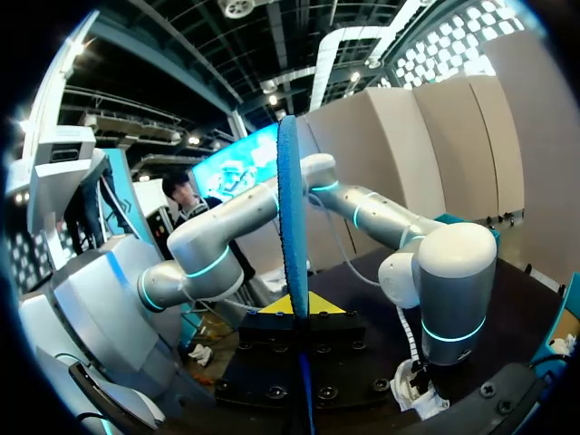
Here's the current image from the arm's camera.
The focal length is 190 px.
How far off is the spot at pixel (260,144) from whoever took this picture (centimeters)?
159.5 centimeters

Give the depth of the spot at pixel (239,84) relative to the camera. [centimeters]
455.9 centimeters

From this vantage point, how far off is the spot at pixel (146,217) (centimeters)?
211.5 centimeters

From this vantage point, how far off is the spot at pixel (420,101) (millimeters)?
1546 millimeters

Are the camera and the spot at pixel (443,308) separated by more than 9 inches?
No

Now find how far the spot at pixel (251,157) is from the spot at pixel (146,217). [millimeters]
1960 millimeters

